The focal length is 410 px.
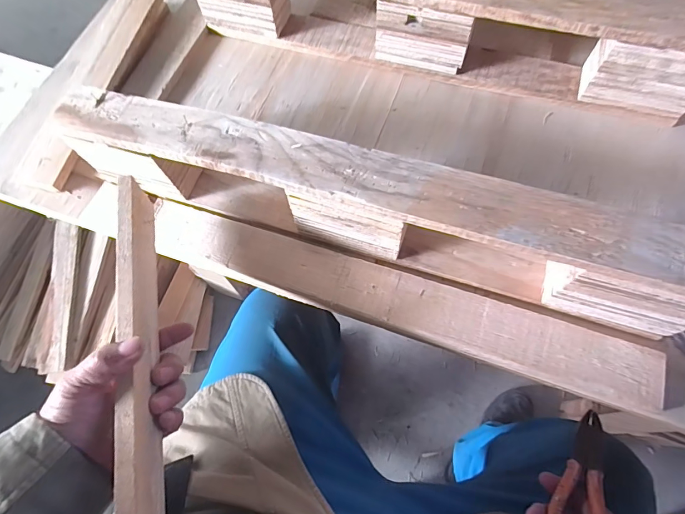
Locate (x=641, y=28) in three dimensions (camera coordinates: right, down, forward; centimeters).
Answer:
(31.5, -24.1, 43.7)

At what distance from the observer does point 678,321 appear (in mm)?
376

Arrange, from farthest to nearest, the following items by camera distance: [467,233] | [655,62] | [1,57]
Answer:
[1,57] > [655,62] > [467,233]

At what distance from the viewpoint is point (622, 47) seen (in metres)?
0.46

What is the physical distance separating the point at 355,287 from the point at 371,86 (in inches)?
12.06

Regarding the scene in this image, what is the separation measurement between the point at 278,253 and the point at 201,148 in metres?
0.14

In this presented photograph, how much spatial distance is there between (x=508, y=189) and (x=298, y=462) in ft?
1.09

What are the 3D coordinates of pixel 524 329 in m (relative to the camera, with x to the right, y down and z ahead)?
(0.185, 0.073, 0.420)

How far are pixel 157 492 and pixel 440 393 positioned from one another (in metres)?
0.80

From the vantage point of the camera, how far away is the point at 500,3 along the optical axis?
0.46 m

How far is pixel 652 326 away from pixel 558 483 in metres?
0.19

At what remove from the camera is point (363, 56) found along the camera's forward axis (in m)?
0.59

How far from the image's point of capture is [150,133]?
0.41 metres

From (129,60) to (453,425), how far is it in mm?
982

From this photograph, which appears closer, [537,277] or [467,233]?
[467,233]

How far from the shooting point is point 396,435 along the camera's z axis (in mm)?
982

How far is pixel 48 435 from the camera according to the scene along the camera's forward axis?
0.30 meters

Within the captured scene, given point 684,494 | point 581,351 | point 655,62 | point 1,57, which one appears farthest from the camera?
point 1,57

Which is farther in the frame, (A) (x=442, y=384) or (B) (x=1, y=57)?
(B) (x=1, y=57)

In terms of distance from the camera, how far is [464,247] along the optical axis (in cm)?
46.0

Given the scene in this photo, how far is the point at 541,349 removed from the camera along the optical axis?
41.3 centimetres

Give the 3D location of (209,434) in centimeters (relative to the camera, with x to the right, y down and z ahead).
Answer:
(-14.8, 19.8, 45.4)

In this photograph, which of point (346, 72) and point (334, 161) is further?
point (346, 72)
